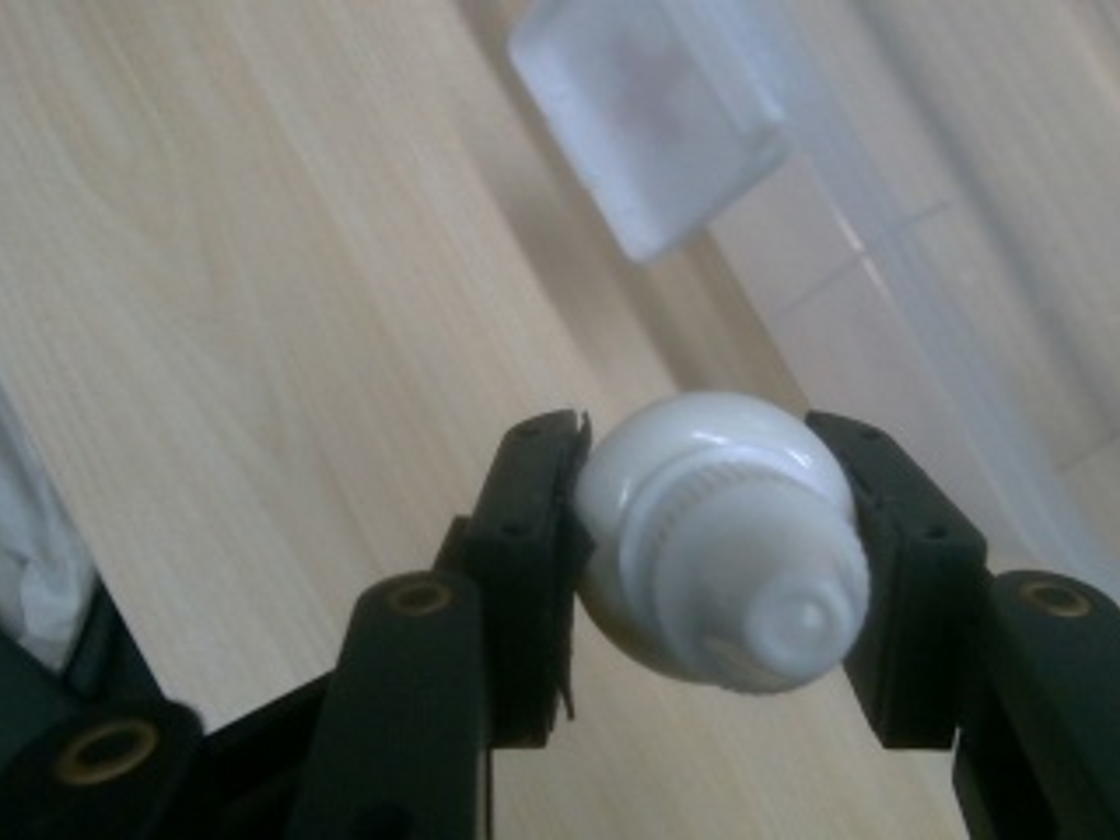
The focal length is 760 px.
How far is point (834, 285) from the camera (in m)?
0.253
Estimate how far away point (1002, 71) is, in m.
0.264
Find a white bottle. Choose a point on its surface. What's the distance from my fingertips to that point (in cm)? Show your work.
Where the fingertips would meet: pixel (678, 464), depth ≈ 11.2 cm
White bottle: pixel (712, 526), depth ≈ 7.3 cm
Ahead = object depth - fingertip depth = 7.3 - 11.2 = -3.9 cm
Right of the fingertips ≈ 0.0 cm
Down from the fingertips ≈ 0.4 cm
Distance = sqrt(ahead^2 + right^2 + down^2) = sqrt((-3.9)^2 + 0.0^2 + 0.4^2) = 3.9 cm
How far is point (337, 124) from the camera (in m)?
0.242
